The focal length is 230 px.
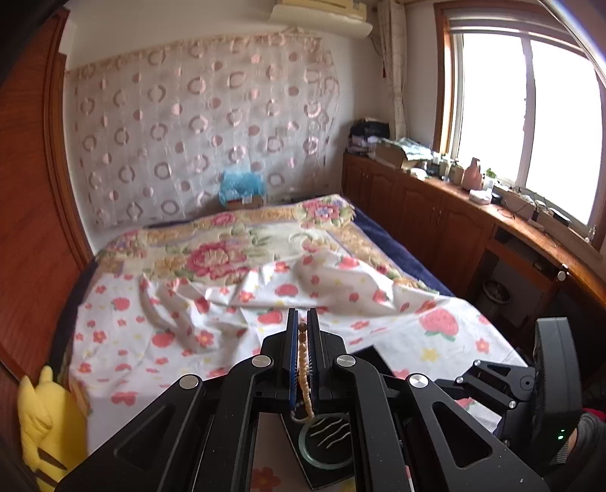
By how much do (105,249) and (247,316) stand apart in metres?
0.888

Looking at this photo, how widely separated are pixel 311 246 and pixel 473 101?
5.803ft

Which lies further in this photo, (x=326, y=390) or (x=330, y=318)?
(x=330, y=318)

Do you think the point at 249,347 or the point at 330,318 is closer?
the point at 249,347

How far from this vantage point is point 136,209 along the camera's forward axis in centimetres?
154.4

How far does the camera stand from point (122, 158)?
50.33 inches

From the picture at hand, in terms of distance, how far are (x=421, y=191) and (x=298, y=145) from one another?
1070 mm

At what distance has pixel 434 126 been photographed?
4.707 feet

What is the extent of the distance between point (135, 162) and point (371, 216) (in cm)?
199.4

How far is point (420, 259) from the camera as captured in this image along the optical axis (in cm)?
147.7

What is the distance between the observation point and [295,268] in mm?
891

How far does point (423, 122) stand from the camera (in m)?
1.519

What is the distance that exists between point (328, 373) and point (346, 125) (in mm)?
2232

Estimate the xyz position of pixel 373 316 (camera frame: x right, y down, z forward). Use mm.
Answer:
(199, 167, 619)

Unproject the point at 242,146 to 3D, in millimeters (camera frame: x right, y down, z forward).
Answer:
(-484, -900, 1693)

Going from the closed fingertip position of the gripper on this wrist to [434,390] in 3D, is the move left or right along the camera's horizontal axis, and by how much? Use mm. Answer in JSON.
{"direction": "right", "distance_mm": 44}

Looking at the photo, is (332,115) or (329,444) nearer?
(329,444)

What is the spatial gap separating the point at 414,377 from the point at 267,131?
6.431ft

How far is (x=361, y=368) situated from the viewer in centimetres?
7.3

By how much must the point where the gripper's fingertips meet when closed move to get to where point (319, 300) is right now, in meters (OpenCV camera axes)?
(0.053, 0.105, 0.614)

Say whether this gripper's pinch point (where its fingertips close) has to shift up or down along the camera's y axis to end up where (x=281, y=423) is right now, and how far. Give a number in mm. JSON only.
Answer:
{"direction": "down", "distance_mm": 153}

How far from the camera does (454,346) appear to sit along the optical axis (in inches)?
11.65

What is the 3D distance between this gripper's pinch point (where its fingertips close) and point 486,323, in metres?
0.407

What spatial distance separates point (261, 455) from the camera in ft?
0.595

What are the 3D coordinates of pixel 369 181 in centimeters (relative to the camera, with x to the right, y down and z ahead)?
(55.8, -63.4, 181.0)

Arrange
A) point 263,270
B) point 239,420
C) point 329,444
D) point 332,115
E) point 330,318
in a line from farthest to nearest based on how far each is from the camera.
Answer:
point 332,115, point 263,270, point 330,318, point 329,444, point 239,420

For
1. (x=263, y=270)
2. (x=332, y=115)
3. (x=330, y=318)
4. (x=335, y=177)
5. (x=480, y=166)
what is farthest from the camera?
(x=335, y=177)
